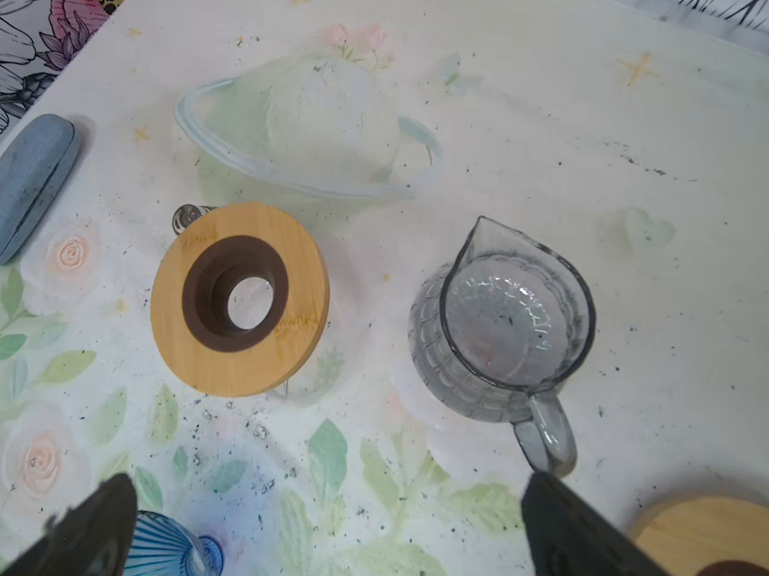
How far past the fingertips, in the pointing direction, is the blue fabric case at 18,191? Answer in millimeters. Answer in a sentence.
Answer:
That'd be 312mm.
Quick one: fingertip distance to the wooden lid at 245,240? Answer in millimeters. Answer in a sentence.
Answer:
The wooden lid at 245,240 is 147mm away.
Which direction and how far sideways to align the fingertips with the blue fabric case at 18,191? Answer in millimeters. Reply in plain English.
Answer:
295mm to the left to line up with the blue fabric case at 18,191.
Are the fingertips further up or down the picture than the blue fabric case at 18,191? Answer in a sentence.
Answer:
In the picture, the fingertips appear further down.
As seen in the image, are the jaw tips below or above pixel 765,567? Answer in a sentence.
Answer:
In the image, the jaw tips are above pixel 765,567.
